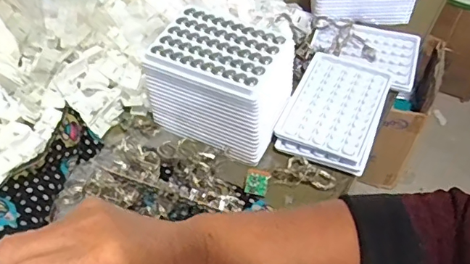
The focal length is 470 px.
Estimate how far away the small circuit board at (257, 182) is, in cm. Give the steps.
Edge pixels: (260, 170), (254, 194)
True span ≈ 2.6 cm
Span in pixels = sqrt((260 - 254)^2 + (194 - 170)^2) = 25 px
Depth = focal length * true span / span in pixels = 470 * 2.6 / 25 = 48.9 cm
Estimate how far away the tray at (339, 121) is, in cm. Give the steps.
Edge pixels: (348, 59), (315, 162)
True span ≈ 12.1 cm
Span in pixels = sqrt((348 - 315)^2 + (162 - 59)^2) = 108 px
Depth = focal length * true span / span in pixels = 470 * 12.1 / 108 = 52.7 cm
